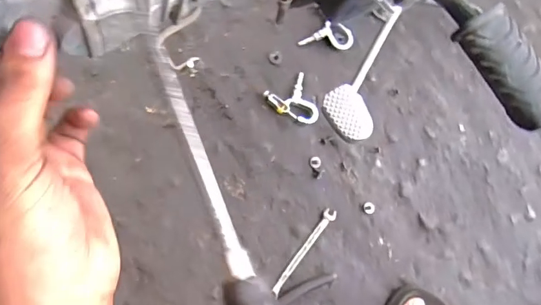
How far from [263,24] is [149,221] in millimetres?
321

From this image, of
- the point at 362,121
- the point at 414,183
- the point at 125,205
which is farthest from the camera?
the point at 414,183

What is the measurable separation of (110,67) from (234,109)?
7.16 inches

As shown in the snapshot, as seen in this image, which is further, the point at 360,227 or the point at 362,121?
the point at 360,227

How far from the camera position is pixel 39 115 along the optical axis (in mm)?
170

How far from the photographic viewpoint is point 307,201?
619 mm

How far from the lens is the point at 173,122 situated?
0.598 metres

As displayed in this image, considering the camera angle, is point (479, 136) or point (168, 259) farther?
point (479, 136)

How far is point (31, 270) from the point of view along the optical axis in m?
0.162

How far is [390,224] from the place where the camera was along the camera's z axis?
2.083ft

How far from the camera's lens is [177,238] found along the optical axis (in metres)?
0.587

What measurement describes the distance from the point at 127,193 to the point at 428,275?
42.8cm

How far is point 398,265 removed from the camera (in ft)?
2.056

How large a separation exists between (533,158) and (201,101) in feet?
1.625

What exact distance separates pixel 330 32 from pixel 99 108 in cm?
34.2

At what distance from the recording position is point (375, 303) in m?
0.617

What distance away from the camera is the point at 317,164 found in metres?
0.618

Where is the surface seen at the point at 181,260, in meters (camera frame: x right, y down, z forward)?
(-0.119, 0.144, 0.589)

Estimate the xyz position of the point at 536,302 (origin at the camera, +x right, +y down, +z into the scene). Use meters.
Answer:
(0.373, 0.211, 0.655)

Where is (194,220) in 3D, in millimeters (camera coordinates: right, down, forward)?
(-102, 90, 592)

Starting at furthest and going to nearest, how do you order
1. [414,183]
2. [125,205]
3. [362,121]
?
[414,183] > [125,205] > [362,121]

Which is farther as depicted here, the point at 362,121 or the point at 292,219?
the point at 292,219

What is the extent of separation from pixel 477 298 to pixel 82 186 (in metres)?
0.584
